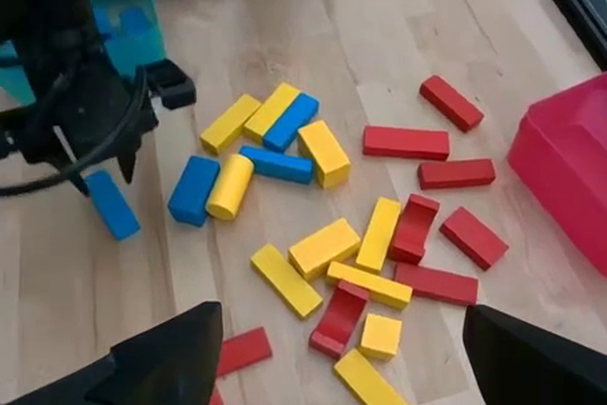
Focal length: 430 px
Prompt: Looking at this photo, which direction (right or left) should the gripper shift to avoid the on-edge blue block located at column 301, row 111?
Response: Right.

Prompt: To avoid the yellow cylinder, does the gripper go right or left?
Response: Right.

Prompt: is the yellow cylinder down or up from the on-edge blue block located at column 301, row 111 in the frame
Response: Down.

